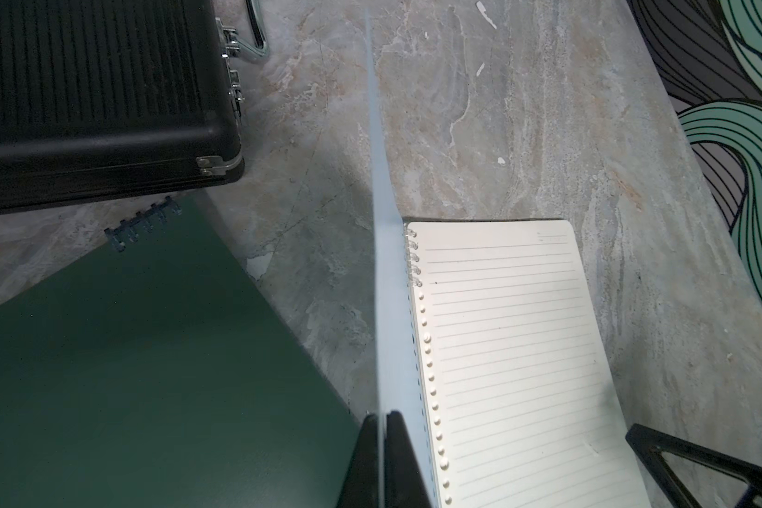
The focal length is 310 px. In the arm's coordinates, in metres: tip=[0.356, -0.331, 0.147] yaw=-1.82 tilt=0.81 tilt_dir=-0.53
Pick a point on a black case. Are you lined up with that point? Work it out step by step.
Black case: pixel (90, 109)
Spot straight below the gripper: (331, 381)
Offset right in the image ≈ -0.139 m
Offset up in the image ≈ 0.133 m
Image right, in the arm's axes = (cos(yaw), sin(yaw)) = (cos(-1.82), sin(-1.82)) = (-0.247, -0.969)
Image up, in the arm's axes = (-sin(yaw), cos(yaw)) = (0.969, -0.247)
Move = offset right × image right + offset up × image up = -0.139 × (-0.247, -0.969) + 0.133 × (0.969, -0.247) = (0.163, 0.102) m
Target = tip + move = (0.356, -0.331) + (0.163, 0.102) = (0.519, -0.229) m
Distance to move = √(0.163² + 0.102²) = 0.192 m
Lined up (within 0.02 m)? 0.192 ≥ 0.02, so no
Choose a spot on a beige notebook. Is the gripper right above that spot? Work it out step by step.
Beige notebook: pixel (532, 454)
Spot straight below the gripper: (331, 381)
Offset right in the image ≈ 0.158 m
Offset up in the image ≈ -0.055 m
Image right, in the arm's axes = (cos(yaw), sin(yaw)) = (cos(-1.82), sin(-1.82)) = (-0.247, -0.969)
Image up, in the arm's axes = (-sin(yaw), cos(yaw)) = (0.969, -0.247)
Move = offset right × image right + offset up × image up = 0.158 × (-0.247, -0.969) + (-0.055) × (0.969, -0.247) = (-0.092, -0.140) m
Target = tip + move = (0.356, -0.331) + (-0.092, -0.140) = (0.264, -0.471) m
Distance to move = √((-0.092)² + (-0.140)²) = 0.168 m
Lined up (within 0.02 m)? 0.168 ≥ 0.02, so no
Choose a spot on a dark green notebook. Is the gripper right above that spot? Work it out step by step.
Dark green notebook: pixel (137, 396)
Spot straight below the gripper: (331, 381)
Offset right in the image ≈ -0.114 m
Offset up in the image ≈ -0.005 m
Image right, in the arm's axes = (cos(yaw), sin(yaw)) = (cos(-1.82), sin(-1.82)) = (-0.247, -0.969)
Image up, in the arm's axes = (-sin(yaw), cos(yaw)) = (0.969, -0.247)
Move = offset right × image right + offset up × image up = -0.114 × (-0.247, -0.969) + (-0.005) × (0.969, -0.247) = (0.023, 0.112) m
Target = tip + move = (0.356, -0.331) + (0.023, 0.112) = (0.379, -0.219) m
Distance to move = √(0.023² + 0.112²) = 0.114 m
Lined up (within 0.02 m)? 0.114 ≥ 0.02, so no
